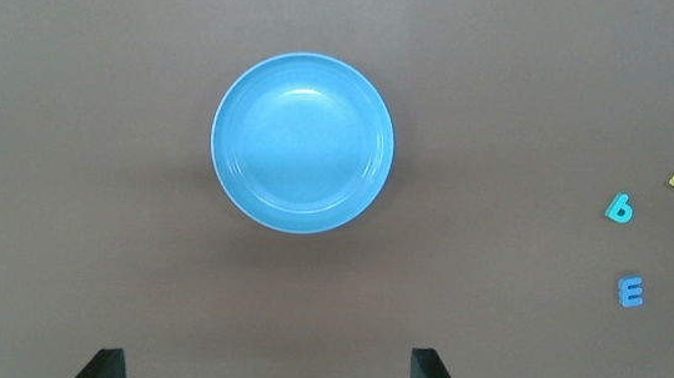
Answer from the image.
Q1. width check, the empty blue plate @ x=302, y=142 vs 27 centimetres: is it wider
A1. no

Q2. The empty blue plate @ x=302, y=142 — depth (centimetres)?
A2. 54.1 centimetres

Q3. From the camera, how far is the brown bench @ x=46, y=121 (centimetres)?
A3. 54.6 centimetres

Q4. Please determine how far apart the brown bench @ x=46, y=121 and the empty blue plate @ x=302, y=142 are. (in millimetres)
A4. 291 millimetres

